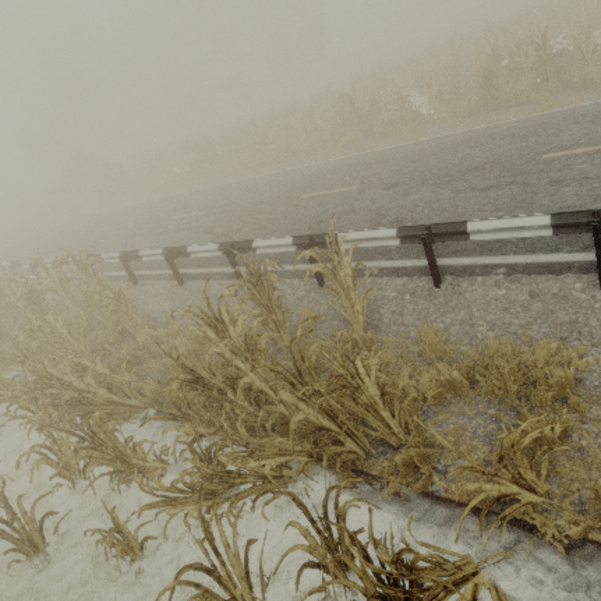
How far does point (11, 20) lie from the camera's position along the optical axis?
114 ft

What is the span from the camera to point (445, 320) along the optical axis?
6.23 metres

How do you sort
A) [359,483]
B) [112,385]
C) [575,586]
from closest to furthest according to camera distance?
[575,586]
[359,483]
[112,385]

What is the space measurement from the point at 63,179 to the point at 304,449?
32486 mm

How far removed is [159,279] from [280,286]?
166 inches

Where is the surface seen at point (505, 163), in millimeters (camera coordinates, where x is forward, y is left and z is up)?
(9237, -4151, 2840)

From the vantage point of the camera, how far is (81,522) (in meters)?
6.50

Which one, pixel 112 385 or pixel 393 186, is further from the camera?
pixel 393 186

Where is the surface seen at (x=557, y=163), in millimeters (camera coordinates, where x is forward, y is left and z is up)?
(8410, -4687, 2565)

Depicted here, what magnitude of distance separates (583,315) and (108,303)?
8091mm

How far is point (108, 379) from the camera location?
6.91 metres

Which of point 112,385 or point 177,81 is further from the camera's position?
point 177,81

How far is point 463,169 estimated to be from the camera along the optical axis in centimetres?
978

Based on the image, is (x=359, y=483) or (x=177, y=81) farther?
(x=177, y=81)

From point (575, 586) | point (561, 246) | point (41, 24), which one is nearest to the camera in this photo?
point (575, 586)

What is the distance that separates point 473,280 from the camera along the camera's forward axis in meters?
6.68

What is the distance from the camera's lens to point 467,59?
20297 mm

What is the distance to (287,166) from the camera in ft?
57.7

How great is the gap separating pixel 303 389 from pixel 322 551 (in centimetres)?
118

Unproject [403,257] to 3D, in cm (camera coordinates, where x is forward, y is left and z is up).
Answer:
(769, -171, 77)
